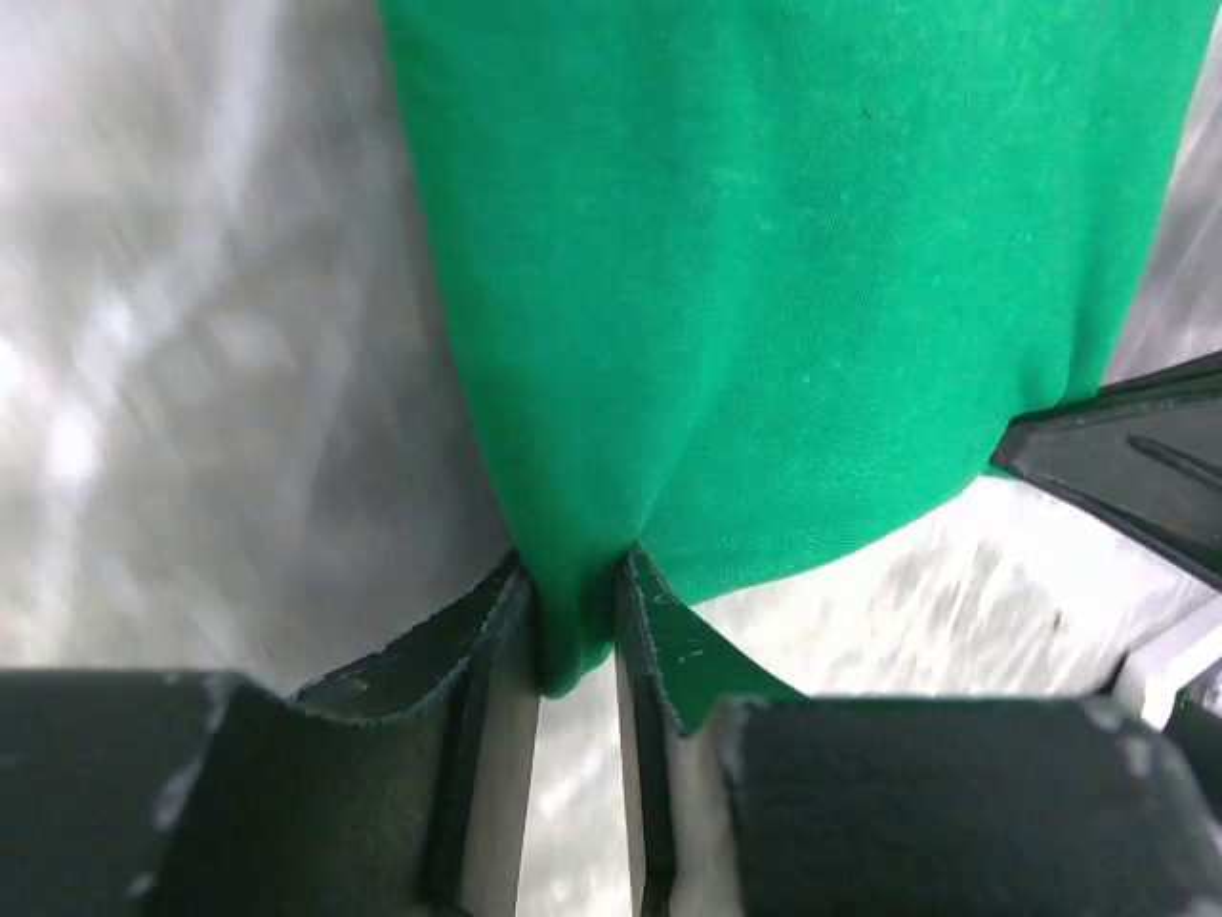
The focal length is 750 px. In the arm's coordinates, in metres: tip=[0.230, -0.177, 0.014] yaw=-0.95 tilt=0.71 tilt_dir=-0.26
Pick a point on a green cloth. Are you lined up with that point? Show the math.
Green cloth: pixel (770, 249)
Where the gripper would land if it went straight down: (578, 552)
Offset right in the picture ≈ 0.050 m
Offset up in the picture ≈ 0.054 m
Picture right, in the arm's axes = (cos(yaw), sin(yaw)) = (cos(-0.95), sin(-0.95)) = (0.582, -0.813)
Picture up, in the arm's axes = (-sin(yaw), cos(yaw)) = (0.813, 0.582)
Move = offset right × picture right + offset up × picture up = 0.050 × (0.582, -0.813) + 0.054 × (0.813, 0.582) = (0.073, -0.009) m
Target = tip + move = (0.230, -0.177) + (0.073, -0.009) = (0.303, -0.186) m
Distance to move = √(0.073² + (-0.009)²) = 0.074 m
Lined up (within 0.02 m)? 0.074 ≥ 0.02, so no
